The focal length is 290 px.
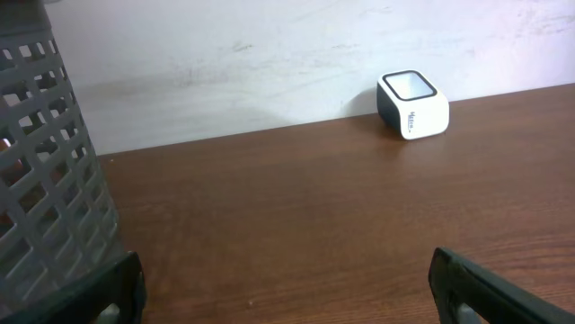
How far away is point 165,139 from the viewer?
0.641m

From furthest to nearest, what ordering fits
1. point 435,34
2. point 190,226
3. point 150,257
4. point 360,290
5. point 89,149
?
point 435,34, point 190,226, point 150,257, point 89,149, point 360,290

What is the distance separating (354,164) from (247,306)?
27.6cm

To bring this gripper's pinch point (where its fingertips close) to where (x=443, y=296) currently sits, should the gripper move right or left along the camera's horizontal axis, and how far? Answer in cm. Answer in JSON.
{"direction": "right", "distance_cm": 4.7}

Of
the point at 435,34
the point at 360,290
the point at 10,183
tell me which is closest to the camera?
the point at 10,183

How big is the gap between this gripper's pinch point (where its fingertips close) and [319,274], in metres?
0.221

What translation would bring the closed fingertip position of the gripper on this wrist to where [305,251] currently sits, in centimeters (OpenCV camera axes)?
(1.9, 6.6, 23.4)

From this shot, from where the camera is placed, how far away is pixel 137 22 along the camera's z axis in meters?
0.528

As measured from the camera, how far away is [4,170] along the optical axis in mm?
196

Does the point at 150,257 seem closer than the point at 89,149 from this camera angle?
No

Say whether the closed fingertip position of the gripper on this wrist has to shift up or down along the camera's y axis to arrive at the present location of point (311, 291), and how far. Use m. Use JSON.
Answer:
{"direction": "down", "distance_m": 0.091}

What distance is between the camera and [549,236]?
301 millimetres

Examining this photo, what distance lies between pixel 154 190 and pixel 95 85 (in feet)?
0.903

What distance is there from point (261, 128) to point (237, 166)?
5.95 inches

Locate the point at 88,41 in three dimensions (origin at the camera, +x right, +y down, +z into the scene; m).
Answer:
(-0.375, -0.226, 0.539)

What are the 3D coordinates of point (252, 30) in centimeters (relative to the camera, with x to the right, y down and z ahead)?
(-6.9, -24.8, 54.3)

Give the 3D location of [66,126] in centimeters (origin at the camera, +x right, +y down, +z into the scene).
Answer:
(-21.3, -3.5, 27.6)

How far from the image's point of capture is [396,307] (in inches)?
10.15

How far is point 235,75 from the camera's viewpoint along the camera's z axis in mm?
583

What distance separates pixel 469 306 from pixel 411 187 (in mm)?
350

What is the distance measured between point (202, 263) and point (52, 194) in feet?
0.528

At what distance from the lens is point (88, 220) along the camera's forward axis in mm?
292

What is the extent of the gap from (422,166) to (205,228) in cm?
32.9

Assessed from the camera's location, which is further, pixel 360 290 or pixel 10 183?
pixel 360 290

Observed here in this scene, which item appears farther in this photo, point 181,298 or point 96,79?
point 96,79

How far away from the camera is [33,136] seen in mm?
231

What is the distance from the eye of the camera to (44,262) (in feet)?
0.736
